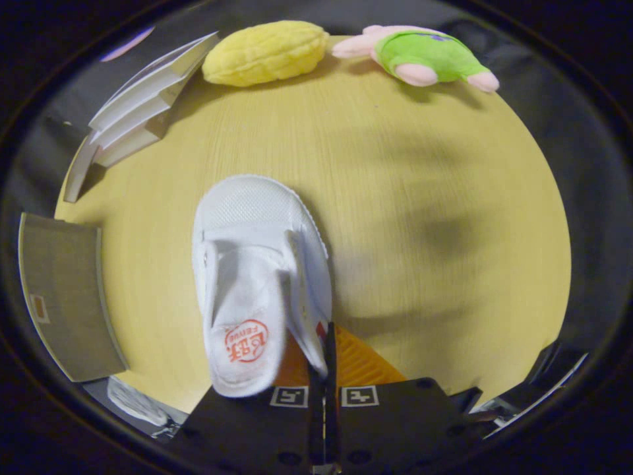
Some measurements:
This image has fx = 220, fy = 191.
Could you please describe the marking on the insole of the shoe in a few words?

A red printed logo with lettering

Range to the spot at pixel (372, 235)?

15.3 cm

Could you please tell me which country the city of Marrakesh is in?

Marrakesh is in Morocco.

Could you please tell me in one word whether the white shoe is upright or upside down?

Upright

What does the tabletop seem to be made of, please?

It seems to be made of light-coloured wood.

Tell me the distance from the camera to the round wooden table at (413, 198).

15.5 cm

